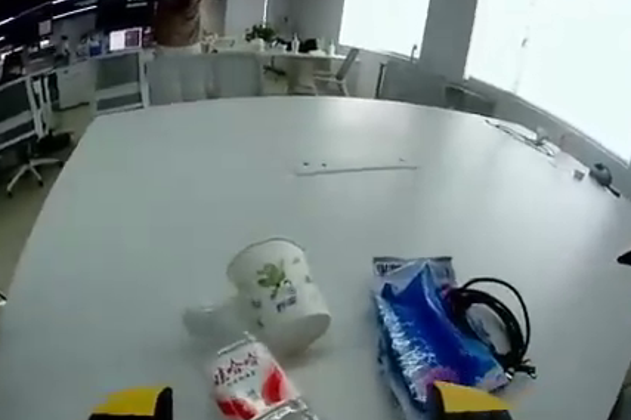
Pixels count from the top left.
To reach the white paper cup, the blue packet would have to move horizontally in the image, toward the left.
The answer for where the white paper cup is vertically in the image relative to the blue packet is up.
